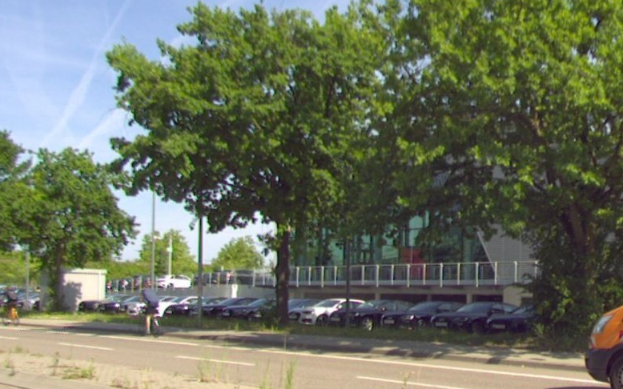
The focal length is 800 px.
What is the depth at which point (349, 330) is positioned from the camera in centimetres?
3057

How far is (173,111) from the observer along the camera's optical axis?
2707cm

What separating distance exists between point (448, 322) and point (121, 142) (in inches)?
499

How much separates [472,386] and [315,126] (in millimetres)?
14375

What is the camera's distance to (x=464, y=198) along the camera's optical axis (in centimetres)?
2392

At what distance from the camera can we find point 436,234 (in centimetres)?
2098

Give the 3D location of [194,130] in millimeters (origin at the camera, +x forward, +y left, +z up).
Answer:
(26506, 3558, 1921)

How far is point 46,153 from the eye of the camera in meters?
46.4

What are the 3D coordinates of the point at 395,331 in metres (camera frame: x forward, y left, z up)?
(26.21, -2.77, -4.41)

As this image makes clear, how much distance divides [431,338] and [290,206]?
879cm

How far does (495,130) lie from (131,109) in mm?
13165

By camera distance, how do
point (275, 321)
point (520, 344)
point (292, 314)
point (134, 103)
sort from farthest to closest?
1. point (292, 314)
2. point (275, 321)
3. point (134, 103)
4. point (520, 344)

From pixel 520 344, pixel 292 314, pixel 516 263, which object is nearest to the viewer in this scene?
pixel 520 344

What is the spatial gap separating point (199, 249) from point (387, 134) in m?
13.2

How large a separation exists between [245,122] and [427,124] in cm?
668

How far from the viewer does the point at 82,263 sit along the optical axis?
4436 centimetres

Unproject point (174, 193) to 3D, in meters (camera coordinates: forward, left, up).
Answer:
(27.60, 4.36, -0.02)

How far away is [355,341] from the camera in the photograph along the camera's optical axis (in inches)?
982

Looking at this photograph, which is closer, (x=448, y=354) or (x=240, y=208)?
(x=448, y=354)

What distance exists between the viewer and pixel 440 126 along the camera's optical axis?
67.8 ft

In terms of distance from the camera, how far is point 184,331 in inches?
1275

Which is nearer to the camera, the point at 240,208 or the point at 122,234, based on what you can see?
the point at 240,208

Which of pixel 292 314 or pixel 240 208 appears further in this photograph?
pixel 292 314
